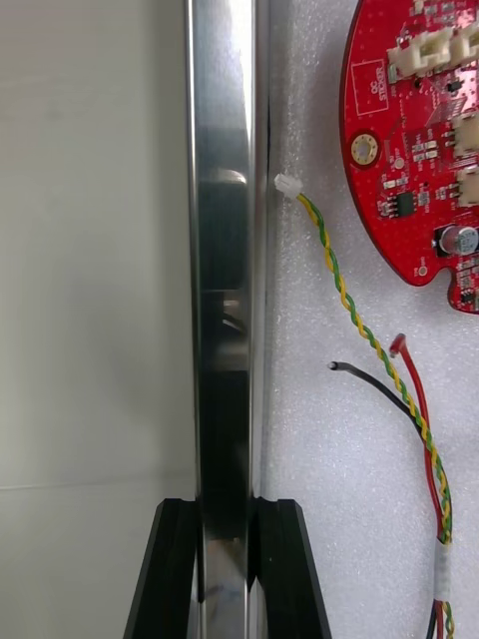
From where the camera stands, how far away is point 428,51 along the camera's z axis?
0.293ft

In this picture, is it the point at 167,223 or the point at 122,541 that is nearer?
the point at 167,223

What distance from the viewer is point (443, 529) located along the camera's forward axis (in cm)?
14.1

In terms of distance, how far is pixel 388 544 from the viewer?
0.140 meters

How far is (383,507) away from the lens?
0.445 ft

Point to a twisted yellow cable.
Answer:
[344, 300]

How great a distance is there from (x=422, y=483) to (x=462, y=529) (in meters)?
0.023

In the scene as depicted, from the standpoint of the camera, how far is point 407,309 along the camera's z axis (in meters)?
0.116

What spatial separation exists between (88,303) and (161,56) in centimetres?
6.7

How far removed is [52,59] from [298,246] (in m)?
0.078

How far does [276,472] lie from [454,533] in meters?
0.071

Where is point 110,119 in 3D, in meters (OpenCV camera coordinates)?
(-0.031, -0.051, 0.100)

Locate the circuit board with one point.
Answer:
(408, 150)

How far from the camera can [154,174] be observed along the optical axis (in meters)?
0.104

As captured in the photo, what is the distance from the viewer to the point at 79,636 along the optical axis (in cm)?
14.7

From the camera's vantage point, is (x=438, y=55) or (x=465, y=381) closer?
(x=438, y=55)

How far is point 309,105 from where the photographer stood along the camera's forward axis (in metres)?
0.104

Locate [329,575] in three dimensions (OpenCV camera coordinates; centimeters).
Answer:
(3.6, 9.3, 14.1)

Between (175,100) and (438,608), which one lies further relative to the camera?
(438,608)
